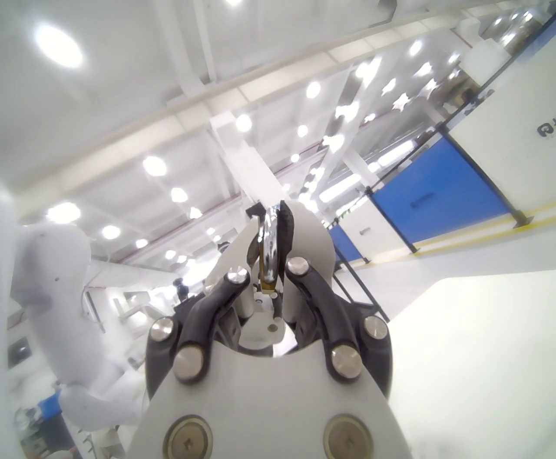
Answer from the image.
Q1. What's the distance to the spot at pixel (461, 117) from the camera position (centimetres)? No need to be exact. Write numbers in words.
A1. One hundred seventy-one centimetres.

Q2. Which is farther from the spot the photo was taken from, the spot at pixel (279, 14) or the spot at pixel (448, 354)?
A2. The spot at pixel (279, 14).

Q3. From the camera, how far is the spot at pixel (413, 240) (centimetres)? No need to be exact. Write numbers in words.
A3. Three hundred centimetres.

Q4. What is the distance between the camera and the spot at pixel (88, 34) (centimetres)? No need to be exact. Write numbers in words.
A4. One hundred fifty centimetres.

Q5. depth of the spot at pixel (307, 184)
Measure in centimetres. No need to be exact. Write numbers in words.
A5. Five hundred fifty-one centimetres.

